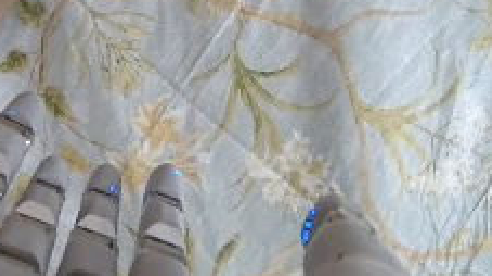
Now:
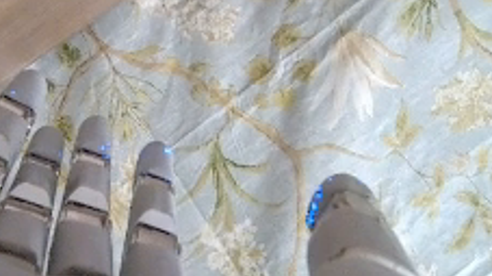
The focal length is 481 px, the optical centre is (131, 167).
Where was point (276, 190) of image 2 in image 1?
[319, 87]
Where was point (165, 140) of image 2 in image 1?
[175, 77]
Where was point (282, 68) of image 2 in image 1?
out of view
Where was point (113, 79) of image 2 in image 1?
[94, 22]
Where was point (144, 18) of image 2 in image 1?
out of view
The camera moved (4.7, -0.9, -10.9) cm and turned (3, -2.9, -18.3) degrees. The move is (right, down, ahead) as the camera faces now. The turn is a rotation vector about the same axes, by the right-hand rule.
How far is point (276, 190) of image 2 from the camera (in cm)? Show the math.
In image 1: (319, 87)
Lens distortion: small, but non-square pixels can throw off triangulation
Depth ≈ 58.1 cm
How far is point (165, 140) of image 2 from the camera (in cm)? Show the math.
In image 1: (175, 77)
Lens distortion: small, but non-square pixels can throw off triangulation
Depth ≈ 58.8 cm
